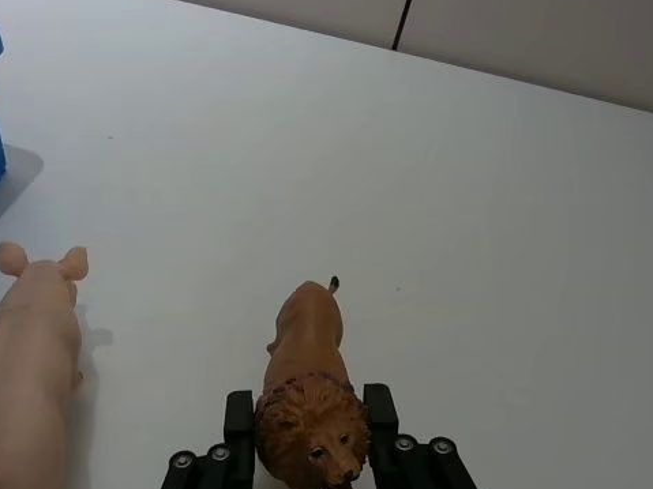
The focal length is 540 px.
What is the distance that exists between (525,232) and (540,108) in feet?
0.574

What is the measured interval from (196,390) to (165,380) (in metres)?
0.013

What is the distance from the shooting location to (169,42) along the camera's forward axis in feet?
1.334

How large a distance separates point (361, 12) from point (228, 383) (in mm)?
374

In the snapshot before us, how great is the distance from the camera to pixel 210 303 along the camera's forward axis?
0.241 meters

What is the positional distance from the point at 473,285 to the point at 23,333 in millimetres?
215

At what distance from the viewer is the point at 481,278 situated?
293 millimetres

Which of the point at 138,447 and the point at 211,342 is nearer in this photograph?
the point at 138,447

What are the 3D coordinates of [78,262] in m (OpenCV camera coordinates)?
(-0.087, 0.006, 0.182)

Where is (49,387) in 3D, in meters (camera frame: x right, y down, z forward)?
(-0.079, 0.041, 0.147)

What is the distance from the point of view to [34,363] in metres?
0.147

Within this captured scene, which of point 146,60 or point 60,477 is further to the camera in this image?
point 146,60

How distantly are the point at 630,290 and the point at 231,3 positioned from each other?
38.7cm

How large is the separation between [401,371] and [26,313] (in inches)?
5.99

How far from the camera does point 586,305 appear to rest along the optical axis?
29.6cm

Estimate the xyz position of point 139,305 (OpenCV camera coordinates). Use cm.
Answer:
(-8.2, 2.7, 23.1)

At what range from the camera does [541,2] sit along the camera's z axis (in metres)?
0.457

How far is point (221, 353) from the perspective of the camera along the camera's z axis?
223mm

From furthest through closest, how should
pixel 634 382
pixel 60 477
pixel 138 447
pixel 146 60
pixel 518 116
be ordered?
1. pixel 518 116
2. pixel 146 60
3. pixel 634 382
4. pixel 138 447
5. pixel 60 477

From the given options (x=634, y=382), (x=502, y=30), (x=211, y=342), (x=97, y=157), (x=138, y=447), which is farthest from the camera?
(x=502, y=30)

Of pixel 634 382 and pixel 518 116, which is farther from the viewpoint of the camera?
pixel 518 116

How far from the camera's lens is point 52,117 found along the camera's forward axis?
1.025 feet

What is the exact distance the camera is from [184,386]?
0.208m
